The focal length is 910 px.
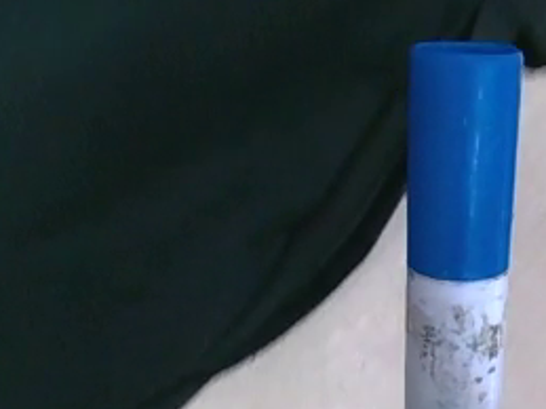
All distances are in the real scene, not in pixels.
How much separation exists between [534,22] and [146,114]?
0.104 meters

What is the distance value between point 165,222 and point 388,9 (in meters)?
0.071

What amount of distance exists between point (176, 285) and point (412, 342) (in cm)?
8.6

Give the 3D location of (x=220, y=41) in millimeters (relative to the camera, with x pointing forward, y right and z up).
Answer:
(206, -10, 34)

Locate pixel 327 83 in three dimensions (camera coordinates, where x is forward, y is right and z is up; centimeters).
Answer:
(21.6, 1.3, 2.8)

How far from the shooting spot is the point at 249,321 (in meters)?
0.212

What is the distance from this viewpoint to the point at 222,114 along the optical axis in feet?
0.684

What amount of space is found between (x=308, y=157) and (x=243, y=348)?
0.153 ft

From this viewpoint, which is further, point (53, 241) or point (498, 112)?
point (53, 241)

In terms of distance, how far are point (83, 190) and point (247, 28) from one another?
0.048m

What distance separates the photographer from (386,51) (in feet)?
0.723

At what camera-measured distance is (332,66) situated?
21.6cm

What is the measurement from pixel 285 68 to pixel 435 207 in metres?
0.098

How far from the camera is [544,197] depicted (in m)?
0.276

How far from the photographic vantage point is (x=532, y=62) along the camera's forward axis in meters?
0.248

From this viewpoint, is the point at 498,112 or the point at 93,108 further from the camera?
the point at 93,108

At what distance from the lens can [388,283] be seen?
26.1cm

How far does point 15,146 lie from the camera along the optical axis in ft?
0.646

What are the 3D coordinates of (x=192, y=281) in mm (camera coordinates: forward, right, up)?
(207, -16, -17)

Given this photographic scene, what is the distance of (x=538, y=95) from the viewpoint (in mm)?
276
